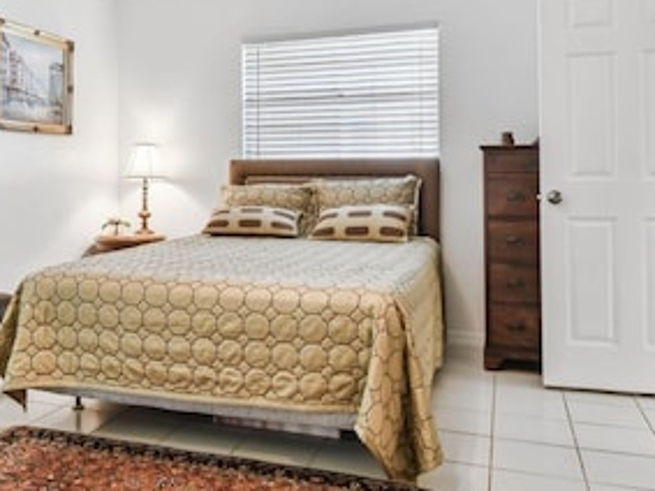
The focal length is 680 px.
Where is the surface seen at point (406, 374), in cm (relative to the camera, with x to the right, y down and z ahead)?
(24, 41, 232)

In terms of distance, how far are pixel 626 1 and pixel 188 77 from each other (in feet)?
9.22

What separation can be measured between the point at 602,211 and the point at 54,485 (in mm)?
2759

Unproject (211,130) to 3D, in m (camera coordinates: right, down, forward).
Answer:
(-0.86, -0.84, 4.82)

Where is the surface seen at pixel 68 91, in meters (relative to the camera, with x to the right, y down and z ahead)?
(-1.74, -1.03, 4.28)

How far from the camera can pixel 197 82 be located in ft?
15.8

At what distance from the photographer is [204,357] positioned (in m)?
2.44

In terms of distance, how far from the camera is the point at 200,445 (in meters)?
2.67

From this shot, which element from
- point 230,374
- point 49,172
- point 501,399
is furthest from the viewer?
point 49,172

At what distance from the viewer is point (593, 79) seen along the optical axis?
11.5 ft

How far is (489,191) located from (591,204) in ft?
1.71

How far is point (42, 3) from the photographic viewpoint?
13.1ft

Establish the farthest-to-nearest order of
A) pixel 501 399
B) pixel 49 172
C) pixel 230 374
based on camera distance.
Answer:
pixel 49 172 → pixel 501 399 → pixel 230 374

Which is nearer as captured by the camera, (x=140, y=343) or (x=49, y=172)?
(x=140, y=343)

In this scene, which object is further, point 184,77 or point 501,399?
point 184,77

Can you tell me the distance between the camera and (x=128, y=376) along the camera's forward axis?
252 centimetres

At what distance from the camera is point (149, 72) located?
489cm

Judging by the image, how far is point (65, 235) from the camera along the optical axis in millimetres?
4396

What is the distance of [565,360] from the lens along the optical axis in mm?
3631

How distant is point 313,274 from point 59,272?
1020mm

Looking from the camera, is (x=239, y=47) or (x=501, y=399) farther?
(x=239, y=47)

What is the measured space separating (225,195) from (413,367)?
7.96 feet

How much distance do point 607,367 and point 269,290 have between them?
198cm
